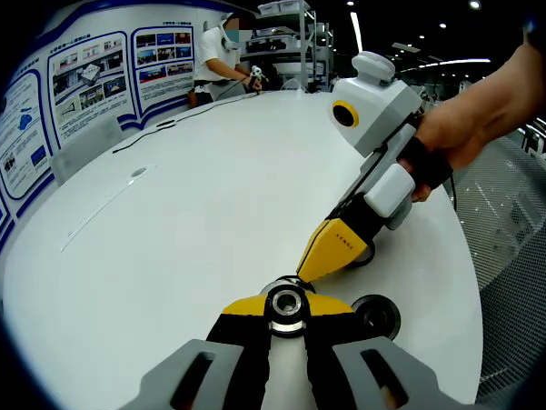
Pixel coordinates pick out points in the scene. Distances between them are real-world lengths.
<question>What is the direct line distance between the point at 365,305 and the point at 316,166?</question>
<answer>23.6 centimeters</answer>
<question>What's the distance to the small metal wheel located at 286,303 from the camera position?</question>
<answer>12.7 centimeters</answer>
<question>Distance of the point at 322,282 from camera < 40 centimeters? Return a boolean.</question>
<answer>True</answer>
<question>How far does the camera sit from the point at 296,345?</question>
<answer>10.9 centimeters</answer>
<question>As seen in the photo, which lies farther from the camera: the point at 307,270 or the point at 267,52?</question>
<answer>The point at 267,52</answer>
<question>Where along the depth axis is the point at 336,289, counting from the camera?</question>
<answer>14.1 centimeters</answer>
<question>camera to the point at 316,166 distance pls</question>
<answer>30.4 centimeters</answer>
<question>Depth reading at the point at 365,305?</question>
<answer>10.9 centimeters</answer>
